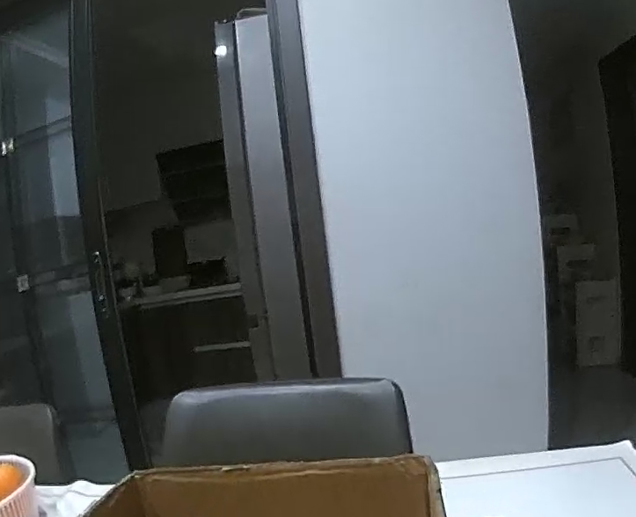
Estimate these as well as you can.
Of the spot at pixel (163, 155) and the spot at pixel (225, 80), nearest the camera position is the spot at pixel (225, 80).
From where the picture was taken, the spot at pixel (541, 306) is about one hundred forty-two centimetres away.
For the spot at pixel (399, 313) versus the spot at pixel (184, 304), the deeper object is the spot at pixel (184, 304).
The distance from the camera to the spot at pixel (152, 220) is three hundred eighty-nine centimetres.
The distance between the lens and the spot at pixel (171, 246) is three hundred eighty-nine centimetres.
The actual distance between the spot at pixel (163, 155) and the spot at pixel (399, 313) is close to two hundred seventy-two centimetres.
